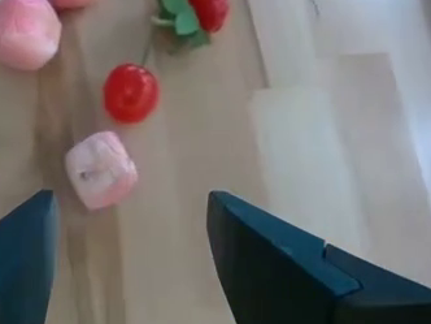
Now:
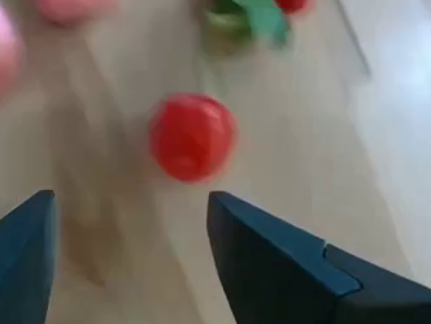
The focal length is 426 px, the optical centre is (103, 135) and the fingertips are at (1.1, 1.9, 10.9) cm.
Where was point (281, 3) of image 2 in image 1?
[201, 20]
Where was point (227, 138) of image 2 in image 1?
[154, 97]
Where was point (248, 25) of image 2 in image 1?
[174, 26]
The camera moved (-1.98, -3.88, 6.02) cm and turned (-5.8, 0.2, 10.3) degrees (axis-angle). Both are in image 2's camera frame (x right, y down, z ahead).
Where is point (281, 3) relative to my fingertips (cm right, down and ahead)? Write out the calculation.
Same point in image 1: (201, 20)
Lens distortion: small
Without the rotation = (201, 20) rotated by (5.8, -0.2, -10.3) degrees = (176, -44)
Parallax in x = 176 - 281 = -105 px
Pixels from centre = 176 - 103 = 73 px
Depth = (focal length * move right - pixels from centre * move ahead) / parallax = (426 * (-1.98) - 73 * 6.02) / (-105) = (-843.48 - 439.46) / (-105) = -1282.94 / (-105) = 12.2 cm
Right of the camera = (x - centre x) * depth / focal length = (281 - 103) * 12.2 / 426 = 5.1 cm
Down from the camera = (y - centre y) * depth / focal length = (3 - 135) * 12.2 / 426 = -3.8 cm
From the fingertips = (right, down, depth) - fingertips = (5.1, -3.8, 12.2) - (1.1, 1.9, 10.9) = (4.0, -5.7, 1.3) cm
Would closing now pinch that exact spot? no
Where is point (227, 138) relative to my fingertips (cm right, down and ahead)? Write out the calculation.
Same point in image 1: (154, 97)
Lens distortion: small
Without the rotation = (154, 97) rotated by (5.8, -0.2, -10.3) degrees = (142, 45)
Parallax in y = 45 - 138 = -93 px
Pixels from centre = 45 - 135 = -90 px
Depth = (focal length * move down - pixels from centre * move ahead) / parallax = (426 * (-3.88) - (-90) * 6.02) / (-93) = (-1652.88 - (-541.8)) / (-93) = -1111.08 / (-93) = 11.9 cm
Right of the camera = (x - centre x) * depth / focal length = (227 - 103) * 11.9 / 426 = 3.5 cm
Down from the camera = (y - centre y) * depth / focal length = (138 - 135) * 11.9 / 426 = 0.1 cm
From the fingertips = (right, down, depth) - fingertips = (3.5, 0.1, 11.9) - (1.1, 1.9, 10.9) = (2.4, -1.8, 1.0) cm
Would closing now pinch that exact spot? no
